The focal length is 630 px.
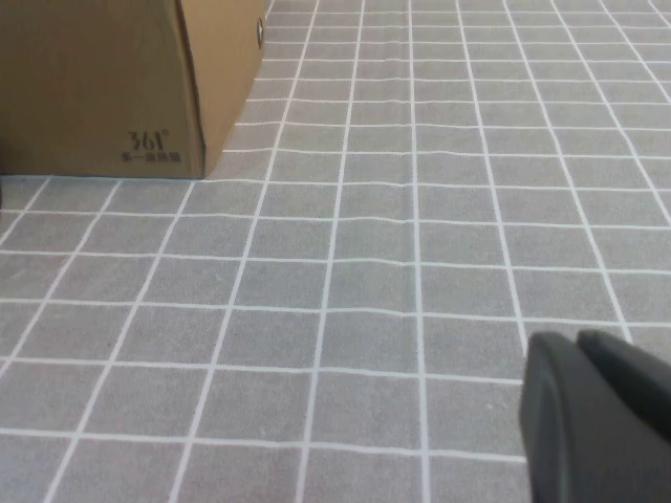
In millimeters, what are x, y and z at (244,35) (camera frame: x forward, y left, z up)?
(476, 61, 168)

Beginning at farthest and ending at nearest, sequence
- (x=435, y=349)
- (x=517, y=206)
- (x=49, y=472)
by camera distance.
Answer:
(x=517, y=206) → (x=435, y=349) → (x=49, y=472)

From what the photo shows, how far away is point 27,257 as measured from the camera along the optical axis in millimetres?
356

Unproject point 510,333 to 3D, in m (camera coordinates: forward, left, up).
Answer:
(0.304, -0.088, -0.036)

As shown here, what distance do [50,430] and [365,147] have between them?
10.66 inches

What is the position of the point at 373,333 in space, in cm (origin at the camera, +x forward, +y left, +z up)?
(30.5, -2.3, -3.6)

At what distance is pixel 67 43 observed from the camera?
0.357 m

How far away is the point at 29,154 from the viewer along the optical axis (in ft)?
1.350

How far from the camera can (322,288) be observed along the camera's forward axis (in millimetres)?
330

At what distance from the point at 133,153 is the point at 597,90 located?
356mm

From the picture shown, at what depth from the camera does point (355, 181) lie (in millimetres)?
407

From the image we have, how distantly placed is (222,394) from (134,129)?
194 millimetres

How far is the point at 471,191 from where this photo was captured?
39.8 centimetres

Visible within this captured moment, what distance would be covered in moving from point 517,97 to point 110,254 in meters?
0.327

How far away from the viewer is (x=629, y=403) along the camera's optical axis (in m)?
0.090

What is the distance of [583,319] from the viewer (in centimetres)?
31.1

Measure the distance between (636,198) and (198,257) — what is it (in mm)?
266

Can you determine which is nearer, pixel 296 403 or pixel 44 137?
pixel 296 403

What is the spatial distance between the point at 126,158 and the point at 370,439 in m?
0.250

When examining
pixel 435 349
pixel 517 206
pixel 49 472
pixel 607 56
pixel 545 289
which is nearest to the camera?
pixel 49 472

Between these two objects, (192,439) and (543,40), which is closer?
(192,439)

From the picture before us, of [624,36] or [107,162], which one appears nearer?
[107,162]

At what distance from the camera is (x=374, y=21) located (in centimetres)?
62.2
